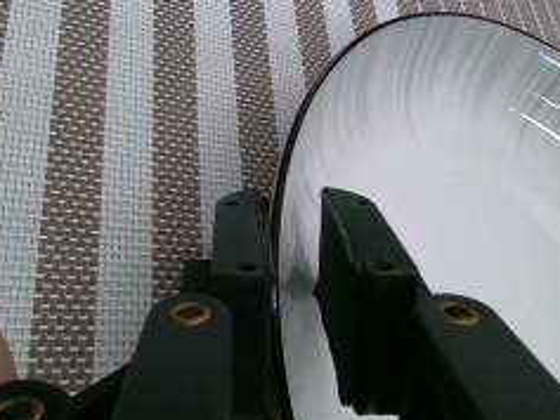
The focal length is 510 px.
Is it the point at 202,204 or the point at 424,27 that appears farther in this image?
the point at 424,27

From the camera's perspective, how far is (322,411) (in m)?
0.092

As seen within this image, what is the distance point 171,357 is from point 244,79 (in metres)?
0.095

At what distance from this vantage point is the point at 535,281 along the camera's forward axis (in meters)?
0.167

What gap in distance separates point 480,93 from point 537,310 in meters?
0.070

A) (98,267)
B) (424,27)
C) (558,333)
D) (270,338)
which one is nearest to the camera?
(270,338)

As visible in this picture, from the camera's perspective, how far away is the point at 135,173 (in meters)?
0.113

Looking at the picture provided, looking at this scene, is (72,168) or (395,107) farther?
(395,107)

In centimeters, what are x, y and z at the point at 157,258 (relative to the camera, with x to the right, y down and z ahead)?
(-2.7, 1.0, 10.9)

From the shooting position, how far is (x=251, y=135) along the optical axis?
0.438 ft

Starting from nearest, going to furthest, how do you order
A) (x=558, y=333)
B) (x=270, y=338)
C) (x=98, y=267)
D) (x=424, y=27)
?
(x=270, y=338)
(x=98, y=267)
(x=424, y=27)
(x=558, y=333)

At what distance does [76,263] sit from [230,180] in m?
0.042

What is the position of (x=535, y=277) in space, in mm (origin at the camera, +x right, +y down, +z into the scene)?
(81, 21, 168)

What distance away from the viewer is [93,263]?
10.2 cm

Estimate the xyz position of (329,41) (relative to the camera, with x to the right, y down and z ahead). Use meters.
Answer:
(0.015, -0.053, 0.162)

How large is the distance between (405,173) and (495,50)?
5.3 centimetres

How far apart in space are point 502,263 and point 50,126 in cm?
13.3

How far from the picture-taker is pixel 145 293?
105 mm

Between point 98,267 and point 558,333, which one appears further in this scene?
point 558,333

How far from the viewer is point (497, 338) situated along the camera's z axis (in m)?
0.064

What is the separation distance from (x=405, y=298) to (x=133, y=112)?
7.8 cm

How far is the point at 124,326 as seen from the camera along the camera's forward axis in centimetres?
10.1

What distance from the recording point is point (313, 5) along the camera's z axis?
0.165 metres
